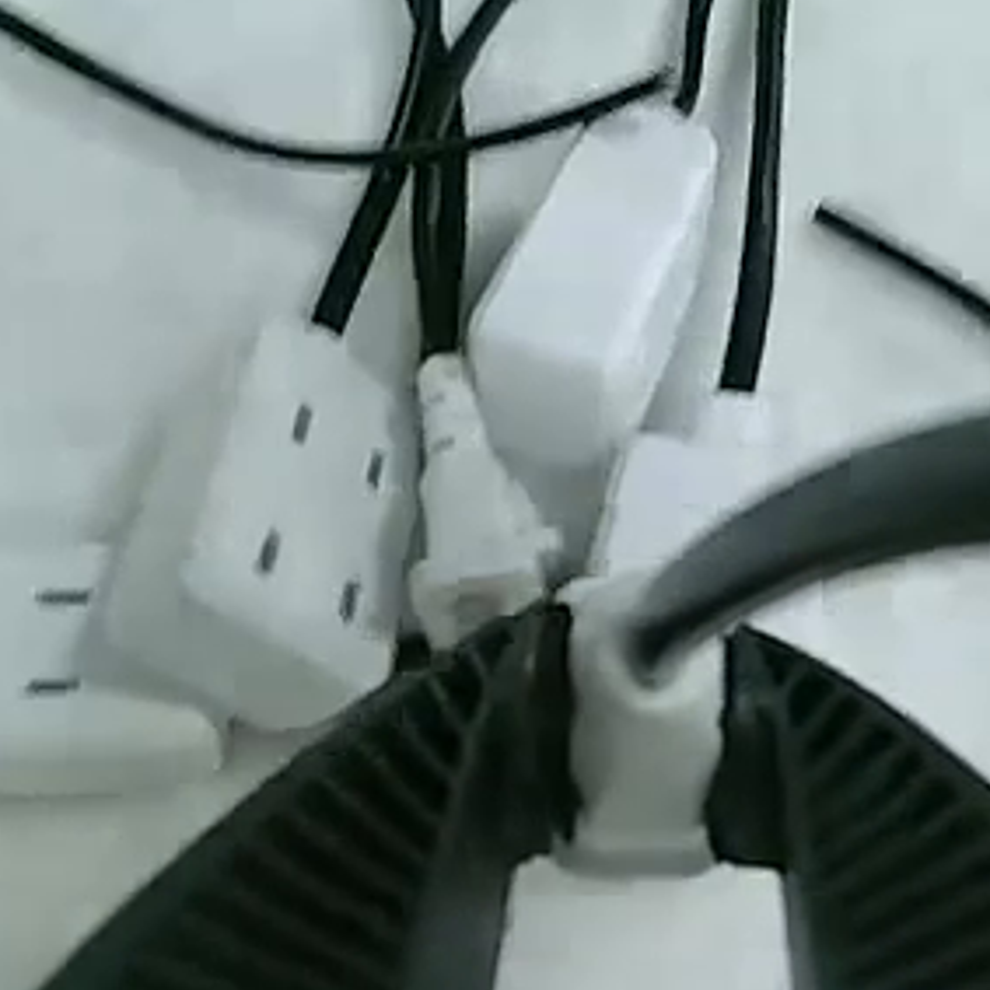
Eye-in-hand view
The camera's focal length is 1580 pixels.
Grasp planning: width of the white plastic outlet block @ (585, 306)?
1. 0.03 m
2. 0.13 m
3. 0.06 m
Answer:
1
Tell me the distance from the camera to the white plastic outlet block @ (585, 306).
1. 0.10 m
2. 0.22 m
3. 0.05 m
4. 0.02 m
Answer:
2
